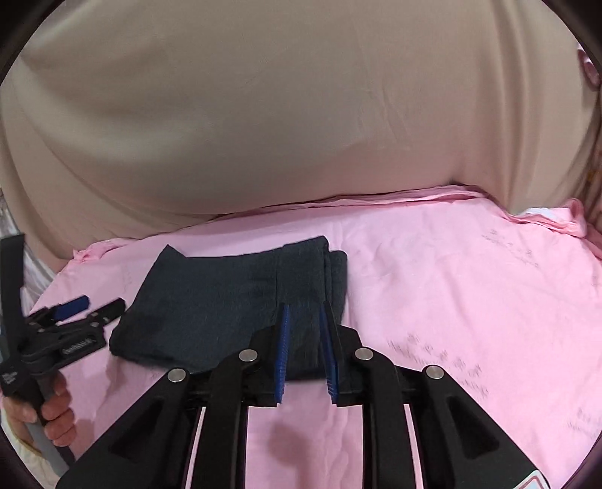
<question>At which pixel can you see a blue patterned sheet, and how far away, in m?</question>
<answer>no blue patterned sheet in view</answer>
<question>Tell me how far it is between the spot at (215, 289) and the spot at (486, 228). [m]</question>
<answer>0.431 m</answer>
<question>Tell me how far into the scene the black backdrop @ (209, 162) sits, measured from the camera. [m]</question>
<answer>black backdrop not visible</answer>
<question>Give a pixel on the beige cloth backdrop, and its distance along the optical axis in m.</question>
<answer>(282, 113), 0.224 m</answer>
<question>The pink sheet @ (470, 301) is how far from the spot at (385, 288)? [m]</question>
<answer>0.113 m</answer>
